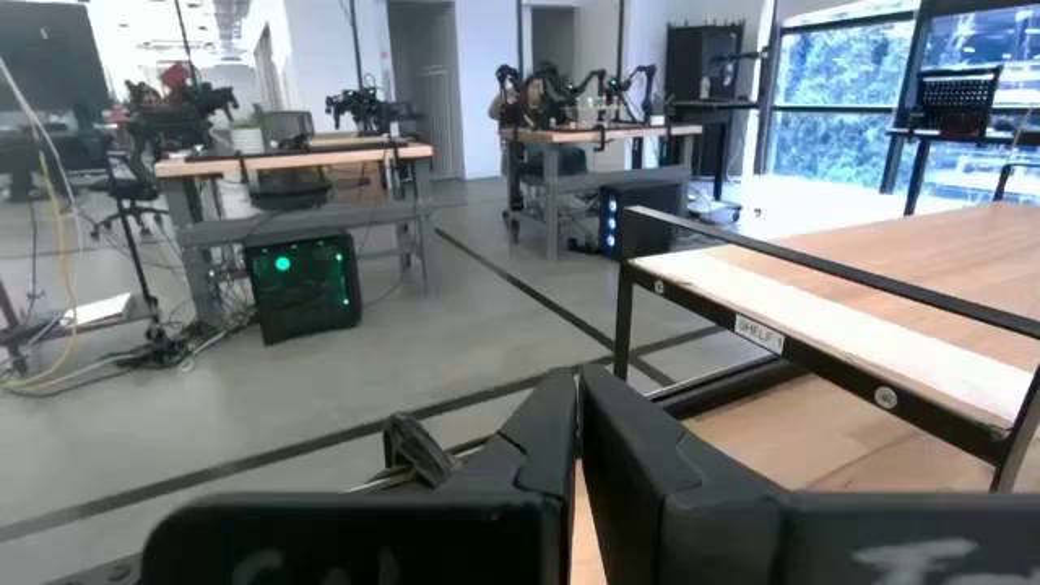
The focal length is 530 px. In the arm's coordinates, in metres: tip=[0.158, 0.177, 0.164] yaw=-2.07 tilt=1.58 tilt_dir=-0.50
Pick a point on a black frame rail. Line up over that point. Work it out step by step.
Black frame rail: at (995, 444)
Spot straight below the gripper: (568, 533)
Error right in the picture ≈ 0.133 m
Error up in the picture ≈ 0.038 m
Picture right, in the arm's axes = (cos(yaw), sin(yaw)) = (cos(-2.07), sin(-2.07)) = (-0.479, -0.878)
Picture up, in the arm's axes = (-sin(yaw), cos(yaw)) = (0.878, -0.479)
Move = error right × picture right + error up × picture up = 0.133 × (-0.479, -0.878) + 0.038 × (0.878, -0.479) = (-0.030, -0.135) m
Goal = tip + move = (0.158, 0.177) + (-0.030, -0.135) = (0.128, 0.042) m
Distance to move = √((-0.030)² + (-0.135)²) = 0.138 m
Lined up before the move (within 0.02 m)? 0.138 ≥ 0.02, so no
